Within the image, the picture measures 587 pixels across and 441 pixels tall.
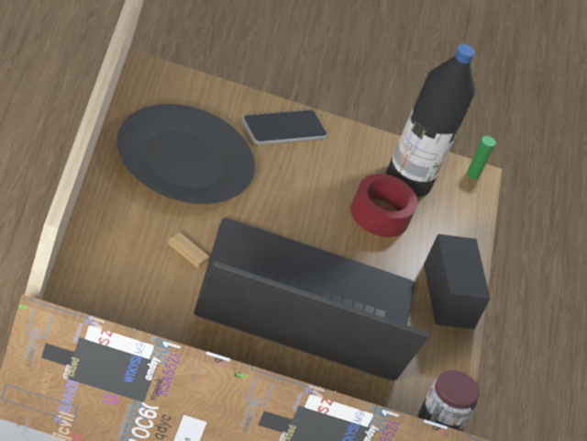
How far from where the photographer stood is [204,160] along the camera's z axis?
3.542 meters

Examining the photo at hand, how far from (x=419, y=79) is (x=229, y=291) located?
211.7 cm

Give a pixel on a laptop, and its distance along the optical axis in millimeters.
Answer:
(307,310), 3140 millimeters

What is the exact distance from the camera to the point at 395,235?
3546 mm

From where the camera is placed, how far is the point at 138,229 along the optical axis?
3.384m

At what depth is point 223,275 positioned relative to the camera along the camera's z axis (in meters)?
3.105

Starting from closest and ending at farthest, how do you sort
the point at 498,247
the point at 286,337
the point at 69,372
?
the point at 69,372 < the point at 286,337 < the point at 498,247

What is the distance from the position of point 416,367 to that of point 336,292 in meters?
0.186

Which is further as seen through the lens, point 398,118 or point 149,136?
point 398,118

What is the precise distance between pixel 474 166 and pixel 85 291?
82.1 cm

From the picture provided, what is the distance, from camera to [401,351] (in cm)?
318.2

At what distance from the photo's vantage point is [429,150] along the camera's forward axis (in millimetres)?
3555

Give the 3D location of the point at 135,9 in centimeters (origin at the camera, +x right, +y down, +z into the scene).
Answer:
(-25.6, -34.1, 330.6)

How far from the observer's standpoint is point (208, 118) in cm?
360.3

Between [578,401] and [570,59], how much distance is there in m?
1.221

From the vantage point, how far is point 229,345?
325.7 centimetres

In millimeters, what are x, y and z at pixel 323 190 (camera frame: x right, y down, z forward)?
(52, -52, 3579)

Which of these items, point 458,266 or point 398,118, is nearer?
point 458,266
